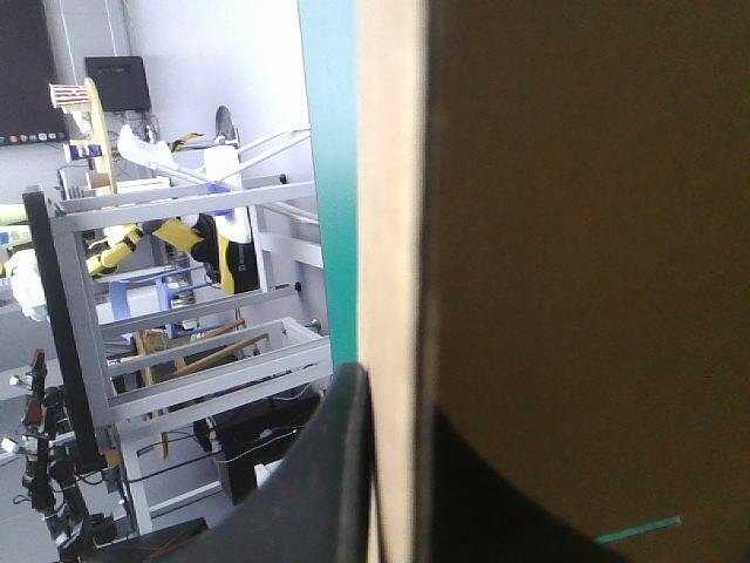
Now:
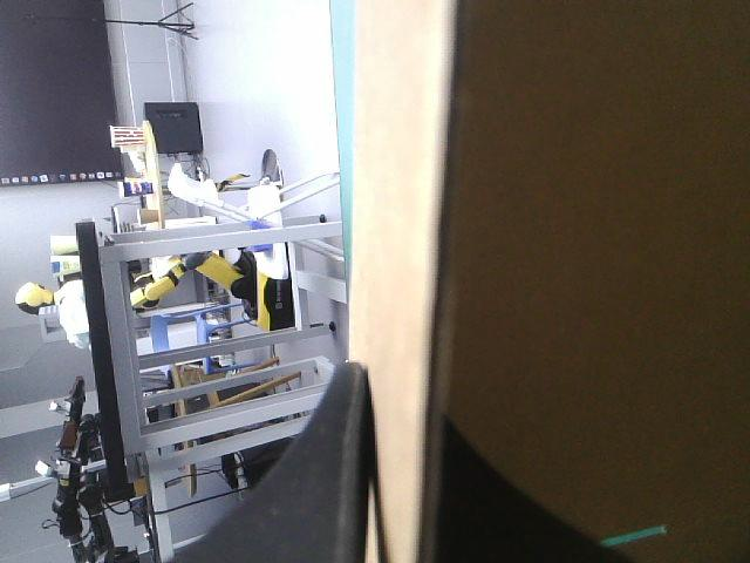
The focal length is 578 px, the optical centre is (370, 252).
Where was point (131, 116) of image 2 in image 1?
[71, 72]
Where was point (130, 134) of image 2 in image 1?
[72, 93]
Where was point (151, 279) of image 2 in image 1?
[107, 246]
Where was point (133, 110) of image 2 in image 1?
[72, 66]
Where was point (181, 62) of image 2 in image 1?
[121, 13]
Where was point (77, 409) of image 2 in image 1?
[40, 383]
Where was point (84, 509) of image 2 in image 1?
[56, 482]
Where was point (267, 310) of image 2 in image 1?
[230, 272]
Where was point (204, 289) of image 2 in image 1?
[162, 251]
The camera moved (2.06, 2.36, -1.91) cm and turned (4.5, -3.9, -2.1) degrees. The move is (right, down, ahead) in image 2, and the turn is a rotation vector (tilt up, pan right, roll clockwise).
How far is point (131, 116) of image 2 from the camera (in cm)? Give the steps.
In image 1: (71, 72)
Lens distortion: small
Corrected for the turn = (71, 72) rotated by (-4.5, 3.9, 2.1) degrees = (130, 116)
Parallax in x = 130 − 131 = -1 px, too small to triangulate
Estimated depth ≈ 599.1 cm
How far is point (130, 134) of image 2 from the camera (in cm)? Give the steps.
In image 1: (72, 93)
Lens distortion: small
Corrected for the turn = (72, 93) rotated by (-4.5, 3.9, 2.1) degrees = (130, 136)
Parallax in y = 136 − 134 = 2 px, too small to triangulate
Estimated depth ≈ 585.8 cm
